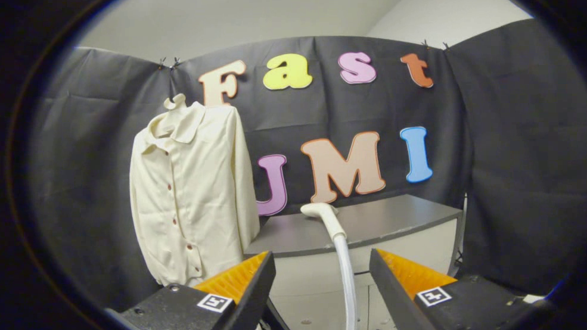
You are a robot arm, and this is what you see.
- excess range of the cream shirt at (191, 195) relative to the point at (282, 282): 90 mm
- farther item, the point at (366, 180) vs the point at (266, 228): the point at (366, 180)
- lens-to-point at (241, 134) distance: 483 mm
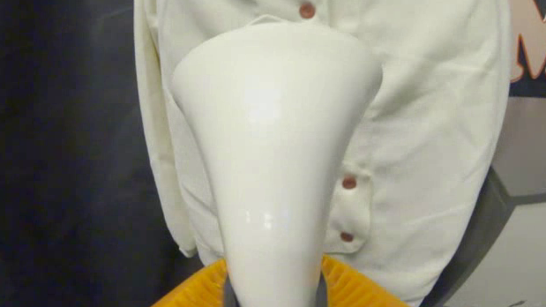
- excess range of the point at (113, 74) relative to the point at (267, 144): 389 mm
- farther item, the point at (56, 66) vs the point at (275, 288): the point at (56, 66)
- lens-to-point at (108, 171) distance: 532 mm
